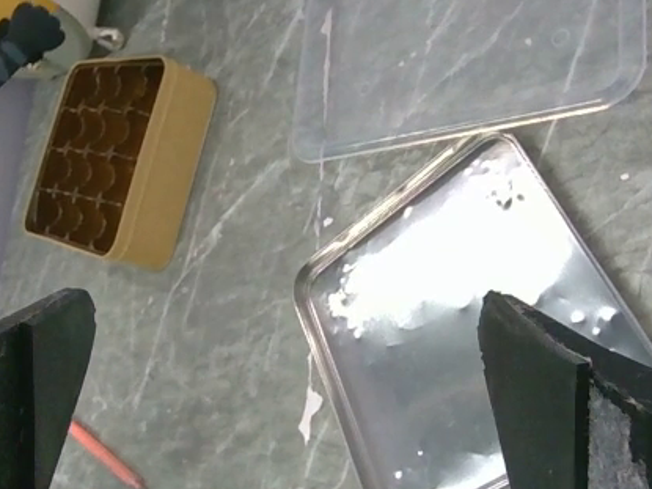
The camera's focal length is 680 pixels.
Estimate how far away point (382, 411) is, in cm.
41.8
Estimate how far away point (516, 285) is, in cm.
38.1
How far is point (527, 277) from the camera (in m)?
0.377
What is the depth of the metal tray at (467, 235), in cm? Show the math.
Real size ≈ 18.6 cm
Edge pixels: (334, 412), (585, 245)
Size in pixels = sqrt((585 - 334)^2 + (412 - 245)^2) = 301 px
Depth = focal length * real size / size in pixels = 680 * 18.6 / 301 = 42.0 cm
